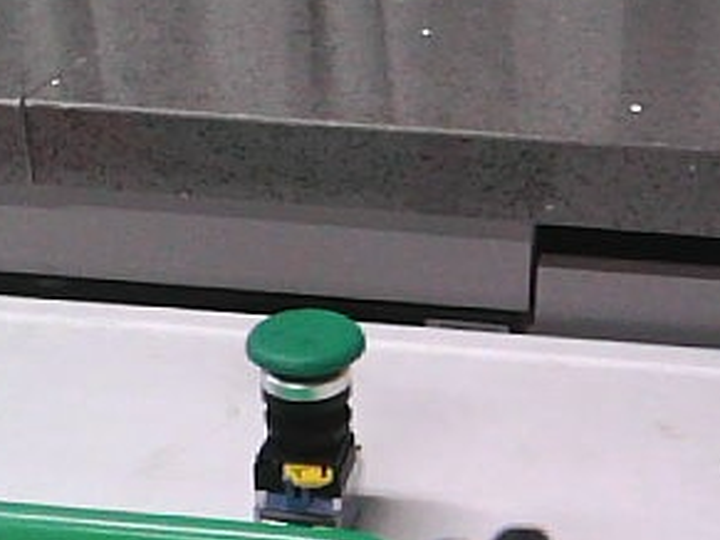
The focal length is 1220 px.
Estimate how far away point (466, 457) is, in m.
0.469
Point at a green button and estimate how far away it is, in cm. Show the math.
Position in the image: (303, 343)
Opposite edges: (248, 351), (361, 338)
Size in the image = √((361 − 248)² + (351 − 338)²) = 114 px
Actual size ≈ 3.6 cm
Depth = focal length × actual size / size in the image = 1220 × 3.6 / 114 = 38.5 cm
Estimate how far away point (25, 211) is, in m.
0.564
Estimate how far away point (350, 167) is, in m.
0.525
